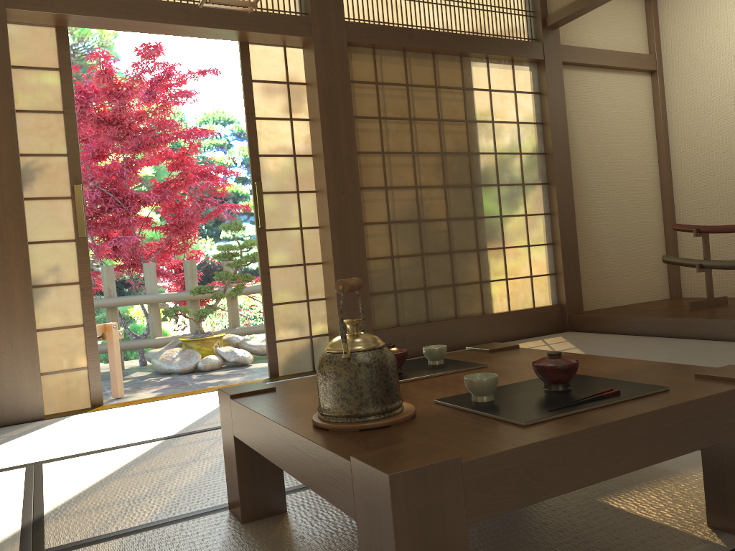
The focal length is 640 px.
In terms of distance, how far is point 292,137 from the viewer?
4.36 m

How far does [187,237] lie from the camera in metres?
7.63

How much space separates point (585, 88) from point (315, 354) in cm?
329

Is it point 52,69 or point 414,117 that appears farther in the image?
point 414,117

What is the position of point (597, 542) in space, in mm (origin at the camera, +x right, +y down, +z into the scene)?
(512, 593, 1417)

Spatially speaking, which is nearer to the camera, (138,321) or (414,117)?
(414,117)

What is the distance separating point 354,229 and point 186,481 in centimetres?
248

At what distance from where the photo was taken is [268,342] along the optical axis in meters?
4.23

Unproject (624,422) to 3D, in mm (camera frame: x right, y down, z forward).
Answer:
(465, 266, 1153)

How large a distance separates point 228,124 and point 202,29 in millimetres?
6664

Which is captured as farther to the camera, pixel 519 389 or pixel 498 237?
pixel 498 237

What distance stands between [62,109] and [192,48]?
23.4 feet

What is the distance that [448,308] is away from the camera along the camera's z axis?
15.7 ft

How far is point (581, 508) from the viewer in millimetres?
1610

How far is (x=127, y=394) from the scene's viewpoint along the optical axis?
4.66 meters

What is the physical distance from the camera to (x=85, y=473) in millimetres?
2328

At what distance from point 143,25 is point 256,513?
124 inches

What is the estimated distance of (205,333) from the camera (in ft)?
19.6

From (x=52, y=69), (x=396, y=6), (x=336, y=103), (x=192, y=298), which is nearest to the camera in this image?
(x=52, y=69)

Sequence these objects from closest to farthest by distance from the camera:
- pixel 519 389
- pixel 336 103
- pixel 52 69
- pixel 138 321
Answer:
pixel 519 389 < pixel 52 69 < pixel 336 103 < pixel 138 321

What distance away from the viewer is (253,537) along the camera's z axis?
1.61m

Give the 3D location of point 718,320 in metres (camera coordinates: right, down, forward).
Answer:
(2.24, 0.29, 4.06)

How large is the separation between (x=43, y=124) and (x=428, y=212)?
102 inches
